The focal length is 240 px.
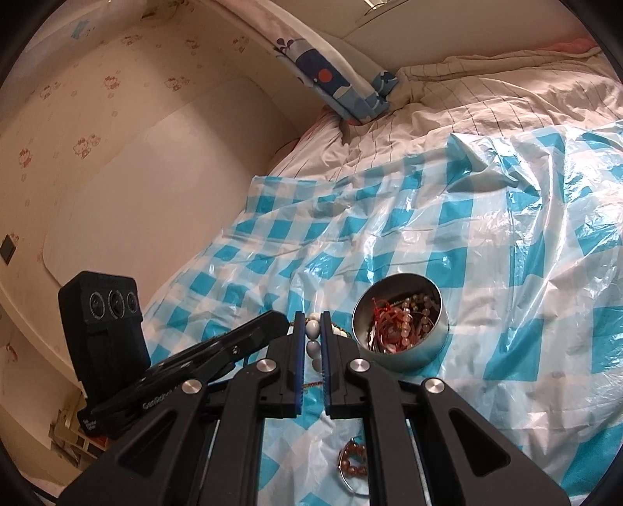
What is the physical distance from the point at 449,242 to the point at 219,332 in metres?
0.452

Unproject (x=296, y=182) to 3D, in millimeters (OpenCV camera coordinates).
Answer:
(-48, -233, 686)

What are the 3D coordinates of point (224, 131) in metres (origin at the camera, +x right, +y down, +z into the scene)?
(-0.408, -0.601, 0.941)

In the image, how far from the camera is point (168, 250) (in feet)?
2.618

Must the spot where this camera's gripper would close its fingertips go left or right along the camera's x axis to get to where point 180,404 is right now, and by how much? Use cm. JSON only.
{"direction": "left", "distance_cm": 4.1}

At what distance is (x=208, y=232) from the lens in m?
0.899

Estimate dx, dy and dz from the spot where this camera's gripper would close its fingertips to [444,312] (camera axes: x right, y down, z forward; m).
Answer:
(0.125, 0.013, 0.072)

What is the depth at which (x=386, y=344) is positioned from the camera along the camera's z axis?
22.8 centimetres

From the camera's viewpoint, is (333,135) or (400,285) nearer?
(400,285)

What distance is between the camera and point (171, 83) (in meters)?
0.756

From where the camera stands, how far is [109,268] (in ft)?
2.099

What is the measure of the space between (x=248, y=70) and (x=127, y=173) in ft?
2.807

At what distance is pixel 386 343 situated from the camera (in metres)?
0.228

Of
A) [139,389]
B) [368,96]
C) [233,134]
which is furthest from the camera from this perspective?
[233,134]

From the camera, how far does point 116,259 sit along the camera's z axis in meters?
0.660

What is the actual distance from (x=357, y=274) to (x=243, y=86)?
4.036 feet

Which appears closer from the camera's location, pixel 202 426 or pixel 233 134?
pixel 202 426

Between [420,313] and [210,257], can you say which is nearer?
[420,313]

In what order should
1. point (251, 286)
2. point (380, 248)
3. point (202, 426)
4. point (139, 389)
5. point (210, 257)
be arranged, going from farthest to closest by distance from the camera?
point (210, 257) → point (251, 286) → point (380, 248) → point (139, 389) → point (202, 426)

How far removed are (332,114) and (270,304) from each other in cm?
77.4

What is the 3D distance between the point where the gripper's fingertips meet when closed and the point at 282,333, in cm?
3.2

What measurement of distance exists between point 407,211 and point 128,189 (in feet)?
3.080

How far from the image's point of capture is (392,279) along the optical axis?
262mm

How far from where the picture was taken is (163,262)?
78.3 centimetres

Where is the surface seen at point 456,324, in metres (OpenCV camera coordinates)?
(0.151, 0.067, 0.214)

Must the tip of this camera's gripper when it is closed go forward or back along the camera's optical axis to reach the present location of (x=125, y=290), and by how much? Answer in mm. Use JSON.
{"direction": "forward", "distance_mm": 21}

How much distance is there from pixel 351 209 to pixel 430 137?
26.1 centimetres
